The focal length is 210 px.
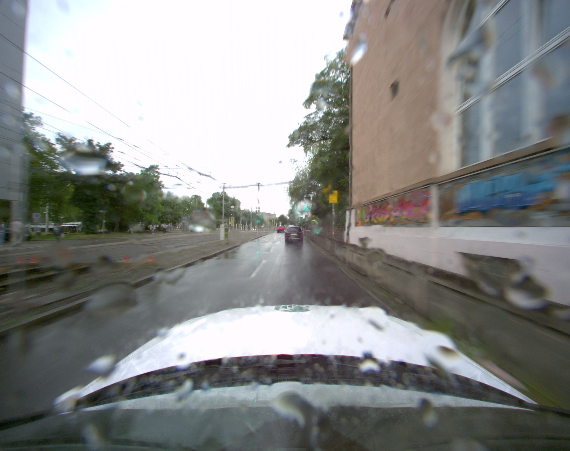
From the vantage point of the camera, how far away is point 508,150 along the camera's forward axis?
14.7 feet

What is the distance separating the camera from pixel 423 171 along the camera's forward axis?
22.0ft

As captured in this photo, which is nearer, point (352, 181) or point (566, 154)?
point (566, 154)

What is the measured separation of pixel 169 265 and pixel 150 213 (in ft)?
134

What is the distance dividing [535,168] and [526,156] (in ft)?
0.91

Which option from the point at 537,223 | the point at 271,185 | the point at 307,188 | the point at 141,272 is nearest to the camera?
the point at 537,223

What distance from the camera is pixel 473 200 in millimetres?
4874

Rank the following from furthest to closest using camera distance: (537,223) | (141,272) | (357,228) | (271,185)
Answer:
1. (271,185)
2. (357,228)
3. (141,272)
4. (537,223)

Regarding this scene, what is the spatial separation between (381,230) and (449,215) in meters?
3.92

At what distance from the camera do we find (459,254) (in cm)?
537

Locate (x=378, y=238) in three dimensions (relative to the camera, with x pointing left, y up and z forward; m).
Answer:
(-4.09, -0.62, 9.74)

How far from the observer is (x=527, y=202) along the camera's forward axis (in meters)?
3.78

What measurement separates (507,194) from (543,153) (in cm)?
85

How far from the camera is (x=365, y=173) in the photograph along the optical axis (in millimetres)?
11991

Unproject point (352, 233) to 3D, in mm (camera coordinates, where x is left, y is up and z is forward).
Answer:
(-4126, -606, 13855)

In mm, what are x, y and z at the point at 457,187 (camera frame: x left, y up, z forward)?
(-4217, 905, 5328)

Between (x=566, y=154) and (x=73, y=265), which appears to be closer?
(x=566, y=154)

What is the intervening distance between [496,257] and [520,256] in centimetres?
73

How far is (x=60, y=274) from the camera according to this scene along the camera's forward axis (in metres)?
6.49

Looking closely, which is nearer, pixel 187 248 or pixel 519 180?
pixel 519 180

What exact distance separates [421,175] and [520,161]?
3.01m

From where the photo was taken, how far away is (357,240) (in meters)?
12.7

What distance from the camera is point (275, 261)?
367 inches
